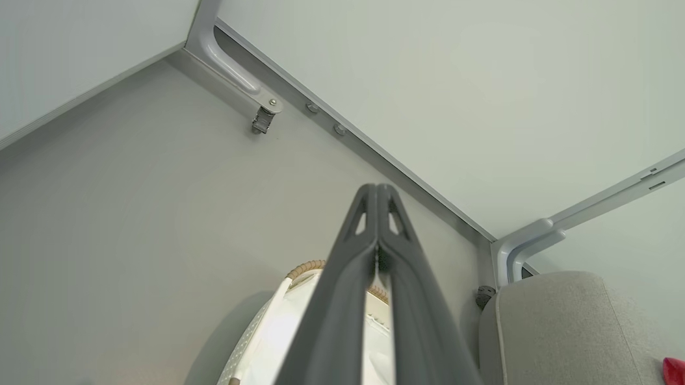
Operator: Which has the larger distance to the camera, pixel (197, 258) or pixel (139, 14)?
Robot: Pixel (197, 258)
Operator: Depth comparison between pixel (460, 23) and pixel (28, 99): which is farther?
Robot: Pixel (460, 23)
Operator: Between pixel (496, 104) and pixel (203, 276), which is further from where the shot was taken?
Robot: Pixel (496, 104)
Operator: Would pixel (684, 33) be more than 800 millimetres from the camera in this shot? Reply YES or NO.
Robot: NO
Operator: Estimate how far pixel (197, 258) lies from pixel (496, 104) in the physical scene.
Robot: Approximately 631 millimetres
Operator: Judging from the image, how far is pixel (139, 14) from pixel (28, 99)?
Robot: Approximately 166 millimetres
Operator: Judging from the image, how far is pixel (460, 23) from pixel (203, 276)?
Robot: Approximately 615 millimetres
